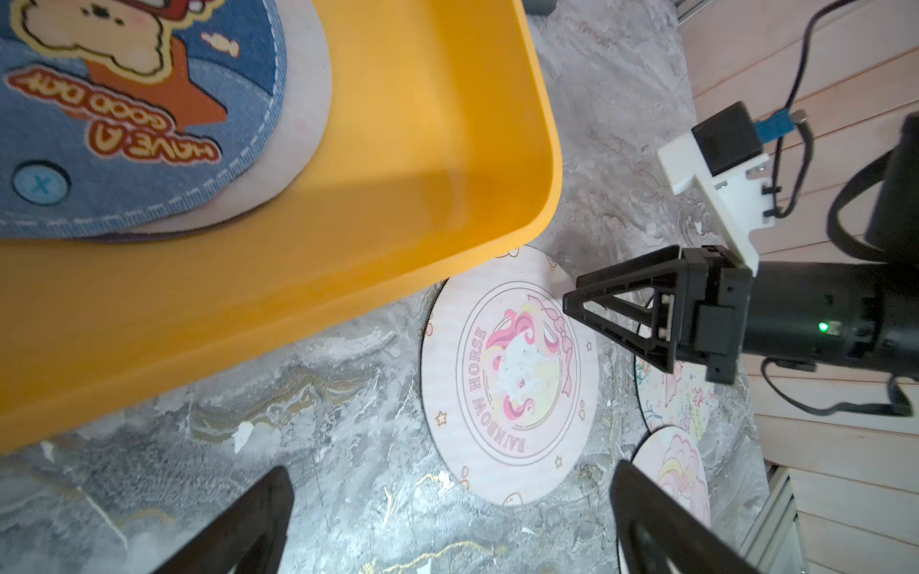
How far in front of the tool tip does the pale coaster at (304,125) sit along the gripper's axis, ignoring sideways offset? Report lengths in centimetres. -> 12.4 centimetres
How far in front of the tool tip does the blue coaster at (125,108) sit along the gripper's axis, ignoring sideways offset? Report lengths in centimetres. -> 8.1 centimetres
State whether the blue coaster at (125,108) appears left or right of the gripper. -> Left
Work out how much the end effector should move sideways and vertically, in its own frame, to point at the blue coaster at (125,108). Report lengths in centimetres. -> Left 12.9 centimetres / up 9.1 centimetres
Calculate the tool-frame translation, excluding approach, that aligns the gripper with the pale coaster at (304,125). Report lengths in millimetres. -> Left 77 millimetres / up 84 millimetres
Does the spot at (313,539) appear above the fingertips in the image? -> No
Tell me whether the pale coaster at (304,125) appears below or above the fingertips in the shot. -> Above
